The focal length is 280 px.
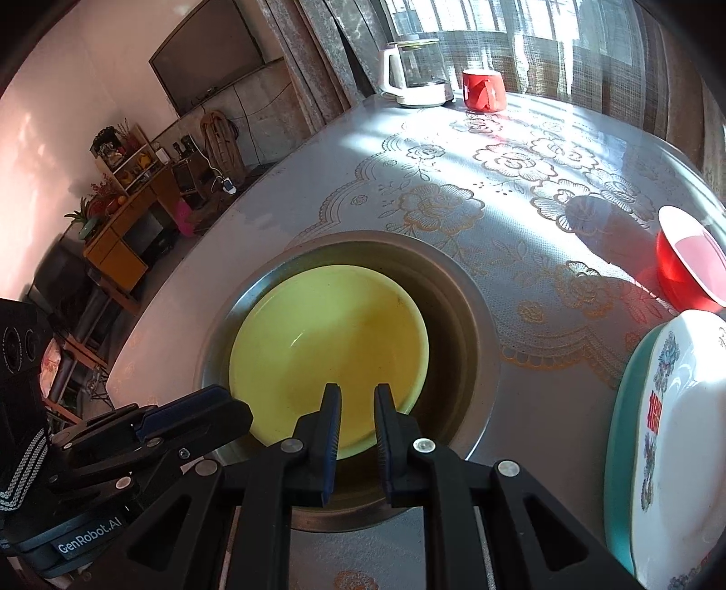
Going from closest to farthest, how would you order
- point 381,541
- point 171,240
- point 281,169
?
point 381,541
point 281,169
point 171,240

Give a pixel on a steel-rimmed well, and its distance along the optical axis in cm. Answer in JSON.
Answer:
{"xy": [472, 313], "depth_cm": 12.7}

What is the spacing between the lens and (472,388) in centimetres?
11.1

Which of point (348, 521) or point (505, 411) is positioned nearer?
point (348, 521)

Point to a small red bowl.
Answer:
[690,259]

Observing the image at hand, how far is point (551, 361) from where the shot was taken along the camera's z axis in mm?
149

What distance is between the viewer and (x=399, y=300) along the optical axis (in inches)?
6.04

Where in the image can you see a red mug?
(483, 91)

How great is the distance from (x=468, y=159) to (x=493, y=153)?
0.144 ft

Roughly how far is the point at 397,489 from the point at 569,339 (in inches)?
6.44

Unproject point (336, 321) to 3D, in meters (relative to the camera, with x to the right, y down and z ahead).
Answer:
(-0.014, 0.003, 0.180)

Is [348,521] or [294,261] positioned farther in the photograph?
[294,261]

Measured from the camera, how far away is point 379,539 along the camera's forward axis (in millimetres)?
122

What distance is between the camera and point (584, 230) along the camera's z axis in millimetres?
193

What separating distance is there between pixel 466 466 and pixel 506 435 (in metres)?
0.087

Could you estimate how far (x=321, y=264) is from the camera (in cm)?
19.1

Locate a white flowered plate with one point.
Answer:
(685, 445)

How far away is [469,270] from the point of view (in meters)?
0.207

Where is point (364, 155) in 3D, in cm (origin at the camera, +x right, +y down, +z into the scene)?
(1.1, -24.7, 37.5)

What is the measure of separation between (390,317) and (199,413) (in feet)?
0.377

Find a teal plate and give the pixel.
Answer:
(620, 445)

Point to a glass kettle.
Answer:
(415, 73)

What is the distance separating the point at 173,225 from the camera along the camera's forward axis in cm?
224.9
